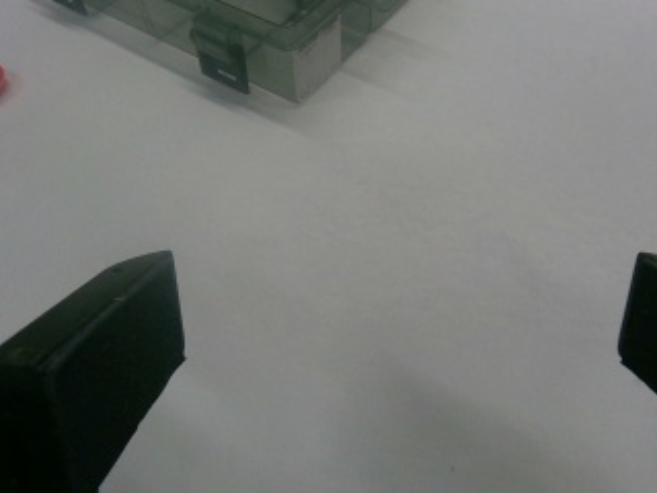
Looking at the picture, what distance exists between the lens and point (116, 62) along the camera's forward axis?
0.24m

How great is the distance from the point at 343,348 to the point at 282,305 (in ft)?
0.09

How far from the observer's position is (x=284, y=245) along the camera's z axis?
0.18 m

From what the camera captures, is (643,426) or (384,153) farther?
(384,153)

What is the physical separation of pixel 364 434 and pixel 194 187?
0.12 metres

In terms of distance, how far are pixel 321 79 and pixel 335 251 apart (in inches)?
3.69

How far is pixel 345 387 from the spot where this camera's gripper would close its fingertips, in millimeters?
54

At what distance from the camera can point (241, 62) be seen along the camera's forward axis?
201mm

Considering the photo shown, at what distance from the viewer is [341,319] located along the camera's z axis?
159 millimetres

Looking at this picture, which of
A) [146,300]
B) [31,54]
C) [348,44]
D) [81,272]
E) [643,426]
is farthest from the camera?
[31,54]

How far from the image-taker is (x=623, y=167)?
187 mm

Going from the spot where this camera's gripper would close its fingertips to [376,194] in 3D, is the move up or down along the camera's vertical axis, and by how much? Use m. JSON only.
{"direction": "up", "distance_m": 0.028}

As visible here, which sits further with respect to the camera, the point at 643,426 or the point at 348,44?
the point at 348,44

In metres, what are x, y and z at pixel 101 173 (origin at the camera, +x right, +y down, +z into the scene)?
(-0.098, -0.032, 0.200)

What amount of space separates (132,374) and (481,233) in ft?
0.46

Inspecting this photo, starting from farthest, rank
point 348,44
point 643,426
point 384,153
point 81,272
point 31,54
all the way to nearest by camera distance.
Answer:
point 31,54
point 348,44
point 384,153
point 81,272
point 643,426

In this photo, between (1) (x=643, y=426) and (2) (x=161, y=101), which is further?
(2) (x=161, y=101)

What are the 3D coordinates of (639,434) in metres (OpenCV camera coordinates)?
(0.098, 0.059, 0.134)

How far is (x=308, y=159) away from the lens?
198 millimetres

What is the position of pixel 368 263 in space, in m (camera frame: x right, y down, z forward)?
(0.016, 0.007, 0.170)

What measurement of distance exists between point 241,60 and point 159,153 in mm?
55

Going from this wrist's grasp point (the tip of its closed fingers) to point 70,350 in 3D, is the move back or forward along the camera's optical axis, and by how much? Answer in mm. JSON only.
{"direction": "back", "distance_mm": 51}

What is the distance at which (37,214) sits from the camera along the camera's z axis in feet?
0.62

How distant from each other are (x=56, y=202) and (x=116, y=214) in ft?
0.09

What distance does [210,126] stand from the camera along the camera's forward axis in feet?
0.69

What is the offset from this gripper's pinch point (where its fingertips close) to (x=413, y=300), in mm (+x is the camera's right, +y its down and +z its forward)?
(15, 13, 50)

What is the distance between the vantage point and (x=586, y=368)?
145 millimetres
